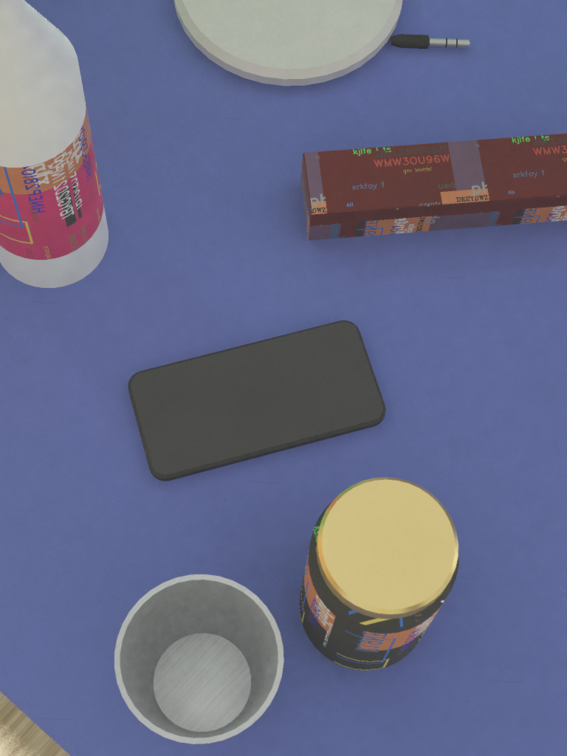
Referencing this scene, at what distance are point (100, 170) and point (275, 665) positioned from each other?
376 mm

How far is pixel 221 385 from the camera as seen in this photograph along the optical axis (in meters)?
0.85

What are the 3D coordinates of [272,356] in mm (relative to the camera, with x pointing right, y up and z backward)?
(-7, 13, -860)

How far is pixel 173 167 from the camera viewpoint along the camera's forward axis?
36.24 inches

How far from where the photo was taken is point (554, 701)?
790 millimetres

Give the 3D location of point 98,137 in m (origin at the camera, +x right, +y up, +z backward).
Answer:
(-0.128, 0.166, -0.927)

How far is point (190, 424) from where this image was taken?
84.0 centimetres

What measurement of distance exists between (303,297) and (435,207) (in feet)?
0.34

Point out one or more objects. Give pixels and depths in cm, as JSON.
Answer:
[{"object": "phone", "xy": [255, 400], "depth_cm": 84.8}, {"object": "cup", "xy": [198, 658], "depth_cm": 78.9}]

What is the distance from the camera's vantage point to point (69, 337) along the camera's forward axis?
2.851 feet

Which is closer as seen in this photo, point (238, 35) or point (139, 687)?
point (139, 687)

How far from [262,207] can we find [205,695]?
0.33 metres

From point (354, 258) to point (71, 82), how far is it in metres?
0.25

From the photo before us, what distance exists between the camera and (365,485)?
68.6 cm

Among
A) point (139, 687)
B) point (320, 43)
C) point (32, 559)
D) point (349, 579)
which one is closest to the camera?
point (349, 579)

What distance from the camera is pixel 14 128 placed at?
2.328ft

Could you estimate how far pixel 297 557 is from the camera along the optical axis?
81.8 centimetres

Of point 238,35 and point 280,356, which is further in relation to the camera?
point 238,35
